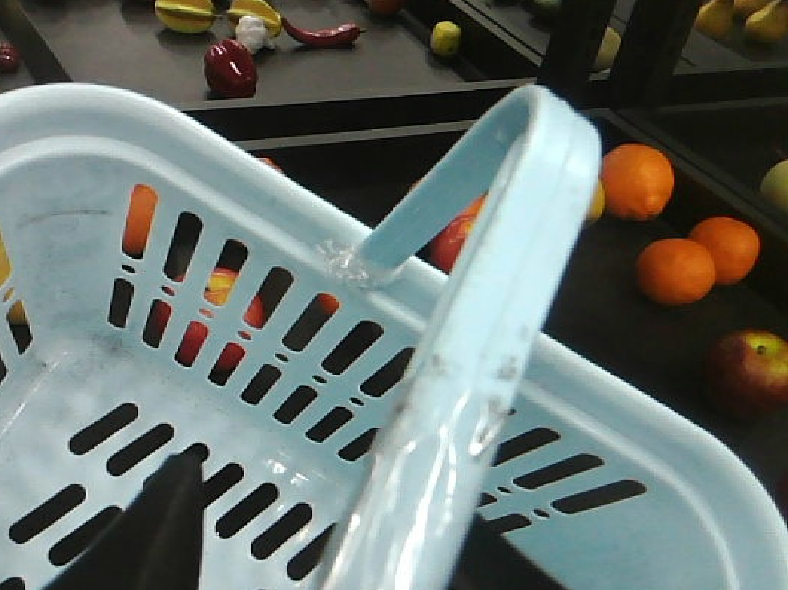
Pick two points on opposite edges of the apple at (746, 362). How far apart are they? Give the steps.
Real size ≈ 7.7 cm
Edges: (746, 330), (746, 418)
Apparent size = 418 - 330 = 88 px
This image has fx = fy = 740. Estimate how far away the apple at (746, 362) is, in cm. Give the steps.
Depth = focal length * real size / apparent size = 740 * 7.7 / 88 = 64.8 cm
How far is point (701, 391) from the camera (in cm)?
70.1
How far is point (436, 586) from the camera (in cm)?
8.4
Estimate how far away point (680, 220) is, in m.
0.91
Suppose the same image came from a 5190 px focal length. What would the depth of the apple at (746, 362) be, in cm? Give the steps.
Depth = focal length * real size / apparent size = 5190 * 7.7 / 88 = 454.1 cm
